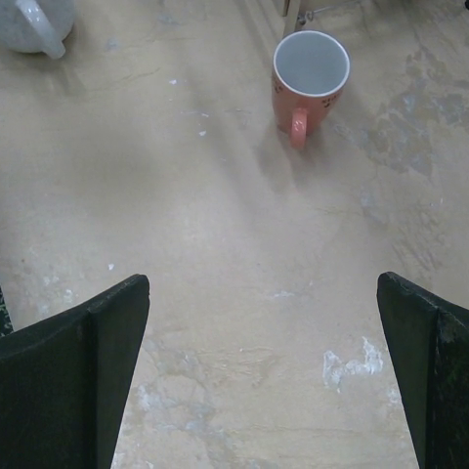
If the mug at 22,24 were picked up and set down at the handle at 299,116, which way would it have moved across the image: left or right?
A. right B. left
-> A. right
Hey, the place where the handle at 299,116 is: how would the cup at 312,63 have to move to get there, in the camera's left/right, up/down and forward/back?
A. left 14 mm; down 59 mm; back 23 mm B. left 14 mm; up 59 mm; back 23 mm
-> A. left 14 mm; down 59 mm; back 23 mm
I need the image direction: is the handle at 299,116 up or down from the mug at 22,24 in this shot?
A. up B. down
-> B. down
